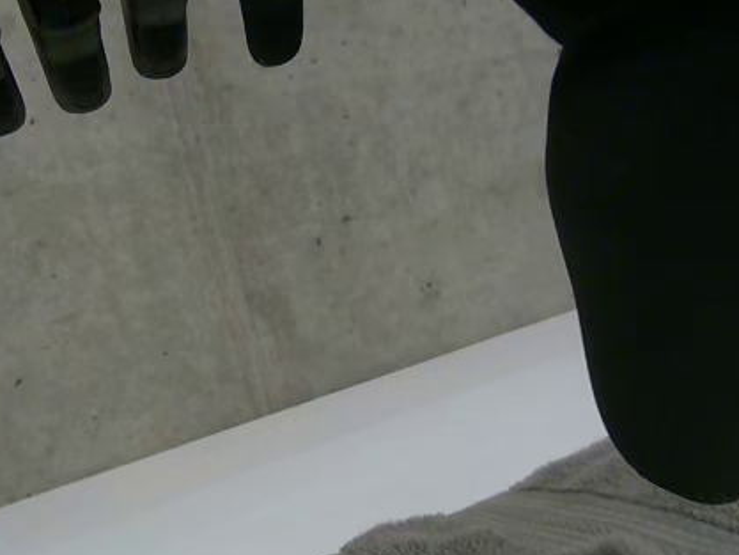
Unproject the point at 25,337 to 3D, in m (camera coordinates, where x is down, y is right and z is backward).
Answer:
(0.052, -0.300, -0.577)

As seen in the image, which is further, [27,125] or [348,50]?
[348,50]

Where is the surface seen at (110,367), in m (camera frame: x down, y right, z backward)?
(0.082, -0.235, -0.609)

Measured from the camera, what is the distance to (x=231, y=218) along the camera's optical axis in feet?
2.194

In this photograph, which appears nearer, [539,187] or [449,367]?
[449,367]

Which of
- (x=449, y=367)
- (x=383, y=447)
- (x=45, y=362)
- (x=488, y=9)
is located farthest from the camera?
(x=488, y=9)

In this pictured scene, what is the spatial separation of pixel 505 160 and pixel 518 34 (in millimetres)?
147

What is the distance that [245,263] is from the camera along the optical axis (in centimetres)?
67.3

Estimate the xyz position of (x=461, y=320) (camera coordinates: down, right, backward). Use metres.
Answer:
(0.048, 0.100, -0.781)

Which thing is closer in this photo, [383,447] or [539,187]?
[383,447]

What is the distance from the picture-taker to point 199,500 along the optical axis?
18.13 inches

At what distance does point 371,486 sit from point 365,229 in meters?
0.361

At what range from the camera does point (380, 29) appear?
75.4cm

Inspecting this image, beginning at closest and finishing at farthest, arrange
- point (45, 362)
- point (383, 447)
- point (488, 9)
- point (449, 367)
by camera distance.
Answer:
point (383, 447), point (45, 362), point (449, 367), point (488, 9)

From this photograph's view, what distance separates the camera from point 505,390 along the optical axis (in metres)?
0.563

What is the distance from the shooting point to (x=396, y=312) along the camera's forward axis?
744 mm

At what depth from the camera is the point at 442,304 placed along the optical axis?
771 mm

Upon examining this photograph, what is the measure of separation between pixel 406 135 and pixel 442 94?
6.5cm

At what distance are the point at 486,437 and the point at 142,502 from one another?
0.820 feet

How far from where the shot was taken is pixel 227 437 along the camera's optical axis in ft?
2.059

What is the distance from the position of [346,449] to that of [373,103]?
0.391 m

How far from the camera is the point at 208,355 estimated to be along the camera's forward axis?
65.1 cm

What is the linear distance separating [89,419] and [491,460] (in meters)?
0.370
